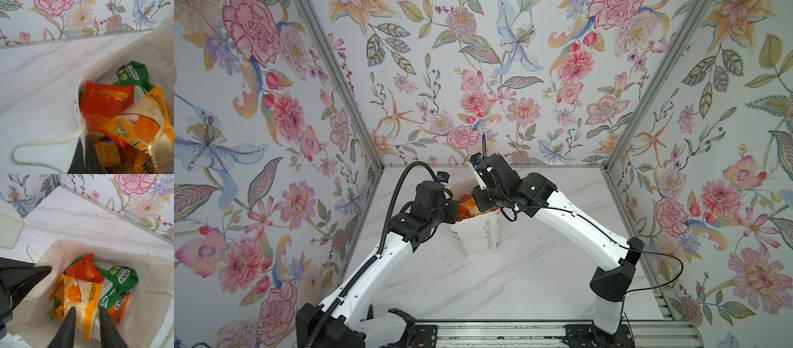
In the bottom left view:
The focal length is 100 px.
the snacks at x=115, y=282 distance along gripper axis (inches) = 4.1
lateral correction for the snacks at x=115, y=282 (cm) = right 6.6
